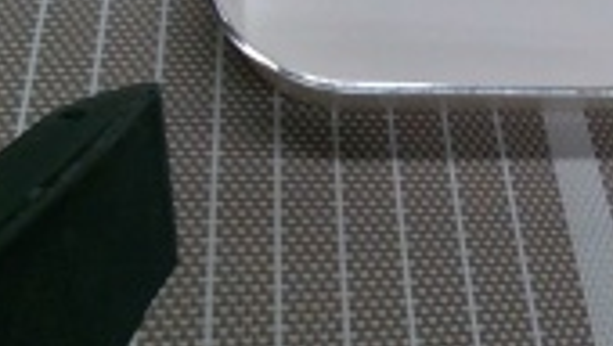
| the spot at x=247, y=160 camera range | 17cm |
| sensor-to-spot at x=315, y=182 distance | 17cm |
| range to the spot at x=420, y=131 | 18cm |
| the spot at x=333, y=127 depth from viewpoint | 18cm |
